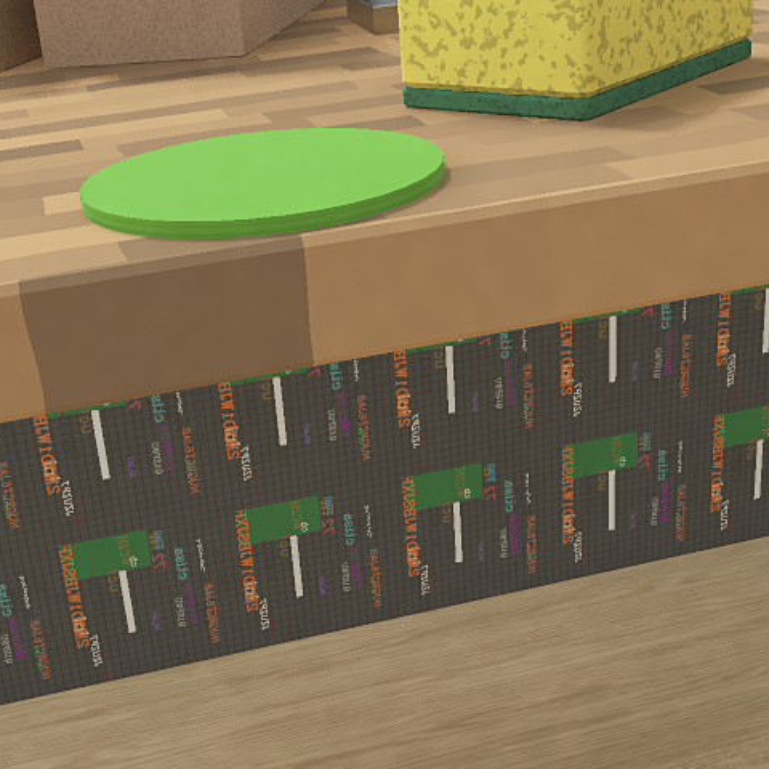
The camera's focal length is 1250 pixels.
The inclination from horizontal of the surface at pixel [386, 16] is 90°.
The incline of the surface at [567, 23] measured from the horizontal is 90°.
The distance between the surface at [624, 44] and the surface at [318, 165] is 10 centimeters.
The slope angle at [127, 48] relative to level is 90°.
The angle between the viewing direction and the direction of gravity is 67°.
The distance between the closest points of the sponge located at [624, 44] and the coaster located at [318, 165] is 4 centimeters.
